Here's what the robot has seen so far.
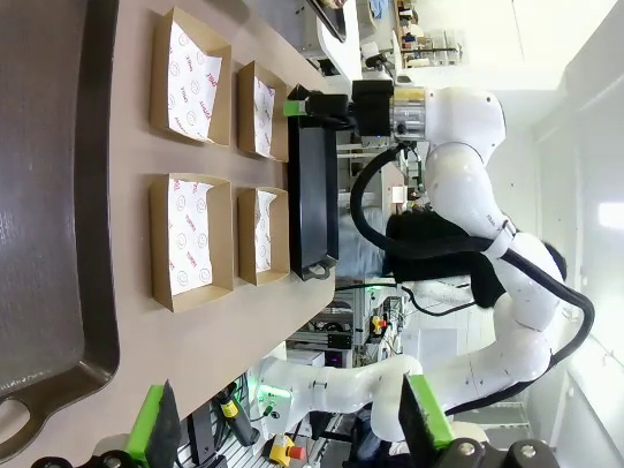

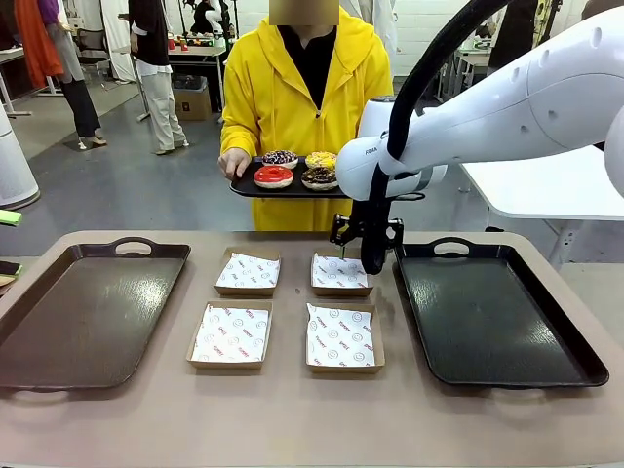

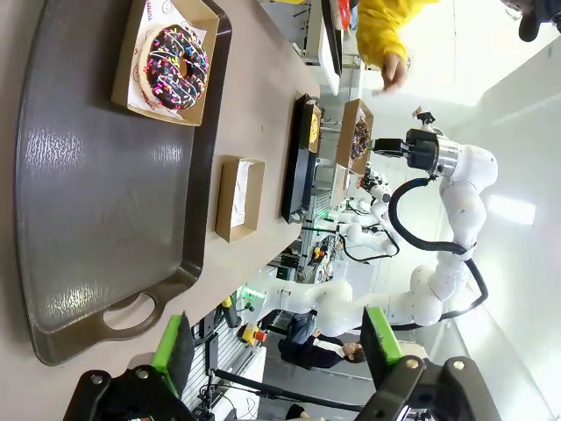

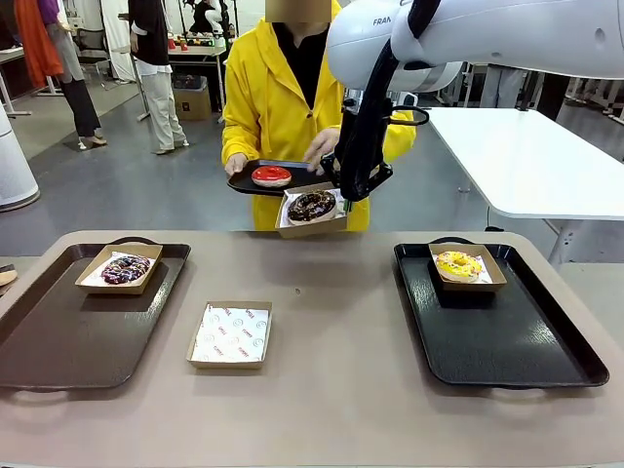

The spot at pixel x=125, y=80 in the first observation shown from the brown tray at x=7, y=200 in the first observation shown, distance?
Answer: Approx. 0.183m.
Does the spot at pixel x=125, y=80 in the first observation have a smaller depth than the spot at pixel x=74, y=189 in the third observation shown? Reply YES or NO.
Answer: NO.
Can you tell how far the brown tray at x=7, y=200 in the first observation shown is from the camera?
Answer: Approx. 0.246m.
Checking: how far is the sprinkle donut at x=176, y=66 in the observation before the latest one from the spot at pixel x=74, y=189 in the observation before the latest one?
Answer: Approx. 0.152m.
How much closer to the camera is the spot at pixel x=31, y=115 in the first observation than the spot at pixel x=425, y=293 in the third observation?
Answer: 0.534m.
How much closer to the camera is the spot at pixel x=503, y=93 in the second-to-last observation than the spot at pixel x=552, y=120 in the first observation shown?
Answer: 0.934m.
